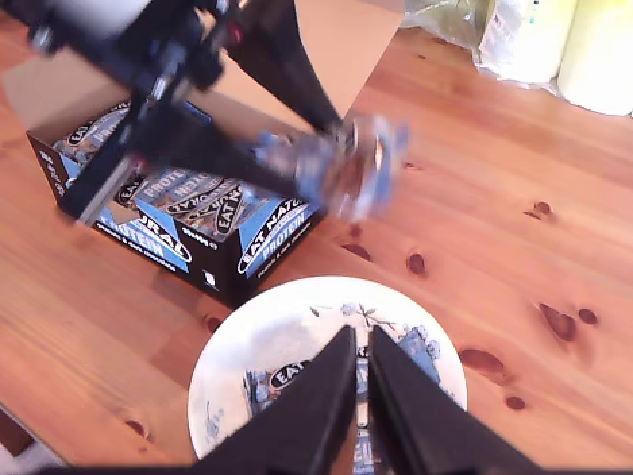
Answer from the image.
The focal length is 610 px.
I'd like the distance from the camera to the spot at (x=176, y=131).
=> 0.272 meters
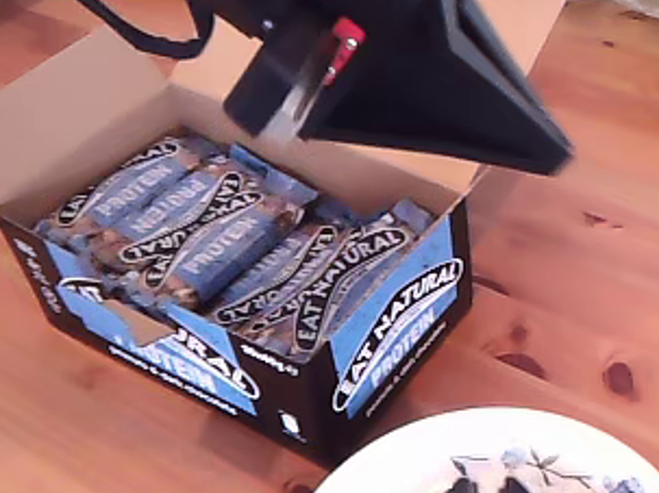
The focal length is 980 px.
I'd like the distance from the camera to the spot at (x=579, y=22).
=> 0.822 meters
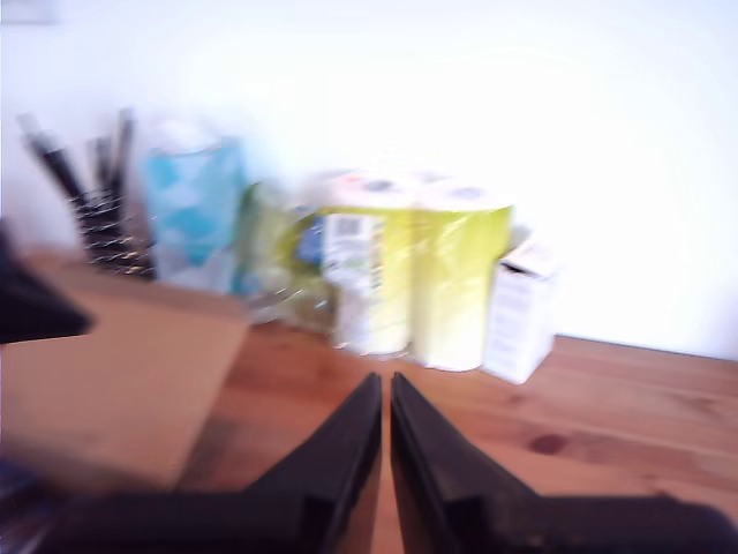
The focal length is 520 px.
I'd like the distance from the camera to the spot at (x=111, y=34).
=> 0.727 meters
